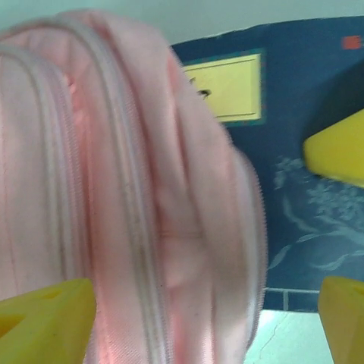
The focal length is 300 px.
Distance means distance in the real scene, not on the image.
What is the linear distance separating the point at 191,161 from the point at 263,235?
1.62 inches

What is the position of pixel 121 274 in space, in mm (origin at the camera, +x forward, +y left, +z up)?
(123, 24, -38)

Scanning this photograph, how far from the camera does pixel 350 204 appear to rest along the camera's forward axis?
0.122 m

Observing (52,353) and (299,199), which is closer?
(52,353)

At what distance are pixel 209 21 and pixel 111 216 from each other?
227 mm

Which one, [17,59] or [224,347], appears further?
[17,59]

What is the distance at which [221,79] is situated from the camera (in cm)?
13.4

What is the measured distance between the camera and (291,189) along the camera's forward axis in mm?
128

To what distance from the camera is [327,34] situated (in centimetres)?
12.2

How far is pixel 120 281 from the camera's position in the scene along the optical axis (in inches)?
4.85

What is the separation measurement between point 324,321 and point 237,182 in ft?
0.179

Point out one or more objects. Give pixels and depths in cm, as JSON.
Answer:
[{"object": "pale yellow label", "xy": [224, 87], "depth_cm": 13.4}]

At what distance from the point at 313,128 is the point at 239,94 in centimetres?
3.6

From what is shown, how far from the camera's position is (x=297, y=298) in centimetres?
12.8

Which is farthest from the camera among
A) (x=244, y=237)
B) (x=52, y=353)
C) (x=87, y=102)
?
(x=87, y=102)

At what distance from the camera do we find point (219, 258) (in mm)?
114

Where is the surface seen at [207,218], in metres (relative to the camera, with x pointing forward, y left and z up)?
(0.114, -0.010, -0.014)

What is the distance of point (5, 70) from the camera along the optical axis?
0.143 m
